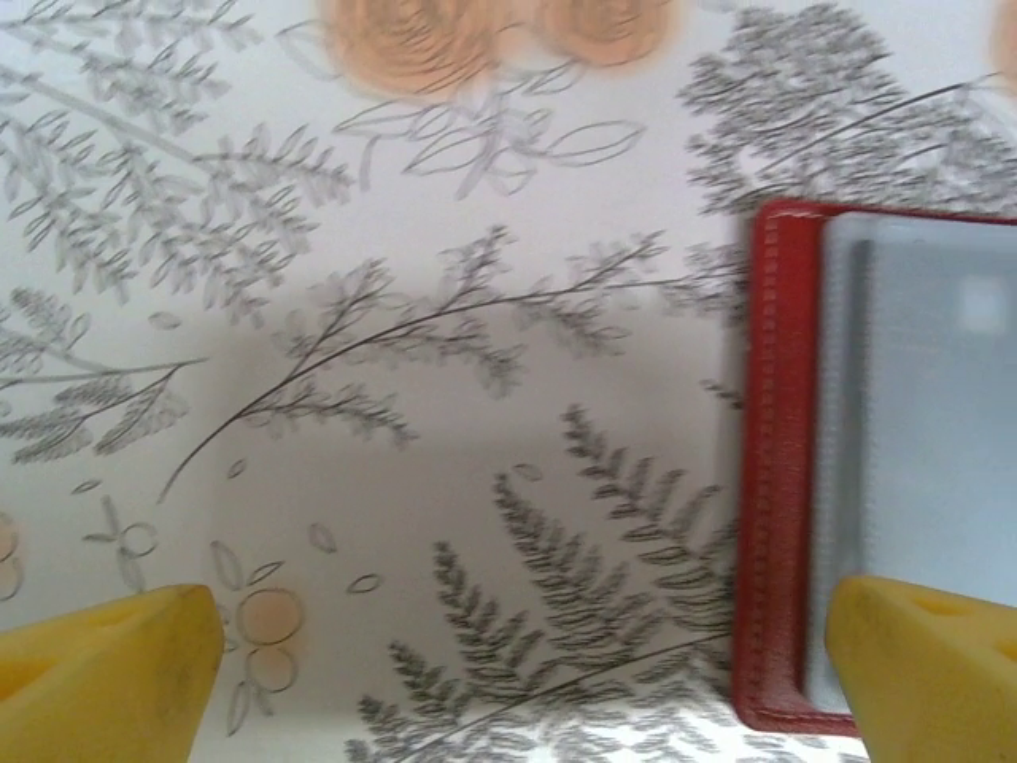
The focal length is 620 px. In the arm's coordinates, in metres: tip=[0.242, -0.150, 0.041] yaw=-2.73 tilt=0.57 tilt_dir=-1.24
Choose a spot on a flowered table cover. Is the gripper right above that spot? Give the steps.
Flowered table cover: at (372, 278)
Going straight down, the gripper lands at: (517, 573)
Offset right in the picture ≈ -0.029 m
Offset up in the picture ≈ 0.059 m
Picture right, in the arm's axes = (cos(yaw), sin(yaw)) = (cos(-2.73), sin(-2.73)) = (-0.916, -0.400)
Picture up, in the arm's axes = (-sin(yaw), cos(yaw)) = (0.400, -0.916)
Move = offset right · picture right + offset up · picture up = -0.029 · (-0.916, -0.400) + 0.059 · (0.400, -0.916) = (0.050, -0.042) m
New position = tip + move = (0.242, -0.150) + (0.050, -0.042) = (0.292, -0.192) m
Distance to move = √(0.050² + (-0.042)²) = 0.065 m
Lined up (within 0.02 m)? 0.065 ≥ 0.02, so no
